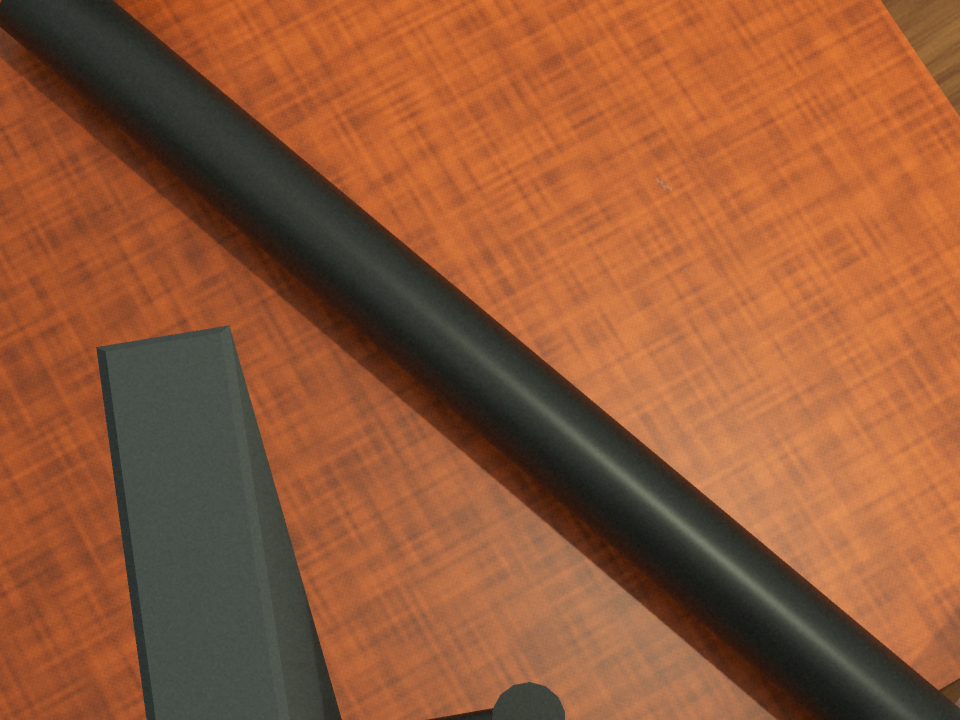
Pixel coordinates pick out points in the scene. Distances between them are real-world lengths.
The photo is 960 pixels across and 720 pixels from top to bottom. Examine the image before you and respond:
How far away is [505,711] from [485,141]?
0.986 ft

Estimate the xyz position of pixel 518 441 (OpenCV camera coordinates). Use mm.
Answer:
(9, 20, 586)

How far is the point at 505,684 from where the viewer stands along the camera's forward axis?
589mm

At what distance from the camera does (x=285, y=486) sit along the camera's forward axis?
603mm

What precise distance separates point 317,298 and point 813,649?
0.16 meters

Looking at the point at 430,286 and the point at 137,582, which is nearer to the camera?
the point at 137,582

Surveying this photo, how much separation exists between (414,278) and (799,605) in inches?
4.88

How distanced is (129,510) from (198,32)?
0.41 metres

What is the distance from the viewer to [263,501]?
0.864 feet

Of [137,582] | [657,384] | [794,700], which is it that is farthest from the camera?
[657,384]

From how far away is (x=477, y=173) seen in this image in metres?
0.63

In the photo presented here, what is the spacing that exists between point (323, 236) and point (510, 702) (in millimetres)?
261

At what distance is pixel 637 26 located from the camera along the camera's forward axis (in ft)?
2.11

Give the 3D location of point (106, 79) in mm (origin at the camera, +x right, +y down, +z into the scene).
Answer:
(-96, -72, 611)

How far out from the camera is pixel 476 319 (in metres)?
0.59

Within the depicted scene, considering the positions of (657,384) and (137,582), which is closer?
(137,582)

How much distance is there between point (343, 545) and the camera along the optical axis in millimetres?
599

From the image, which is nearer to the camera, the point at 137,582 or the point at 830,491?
the point at 137,582

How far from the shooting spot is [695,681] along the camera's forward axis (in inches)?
23.22

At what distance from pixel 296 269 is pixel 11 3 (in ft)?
0.34

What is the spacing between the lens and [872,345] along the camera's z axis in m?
0.62

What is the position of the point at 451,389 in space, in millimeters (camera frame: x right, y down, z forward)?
(-7, 7, 590)

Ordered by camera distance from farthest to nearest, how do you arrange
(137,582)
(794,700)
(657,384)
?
(657,384), (794,700), (137,582)
